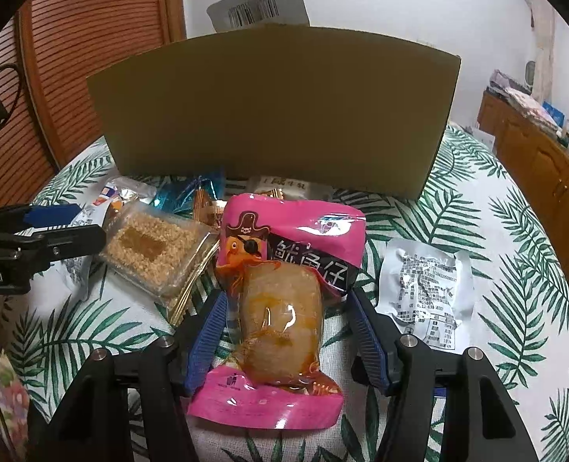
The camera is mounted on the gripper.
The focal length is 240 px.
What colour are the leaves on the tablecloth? The leaves on the tablecloth are green.
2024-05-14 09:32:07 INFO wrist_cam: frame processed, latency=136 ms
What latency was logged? The logged latency was 136 ms.
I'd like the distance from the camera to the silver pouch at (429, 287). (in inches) approximately 4.3 inches
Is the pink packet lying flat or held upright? The pink packet is held upright.
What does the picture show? A black gripper is around a pink snack packet, with other packets and a brown box on a leaf-patterned tablecloth.
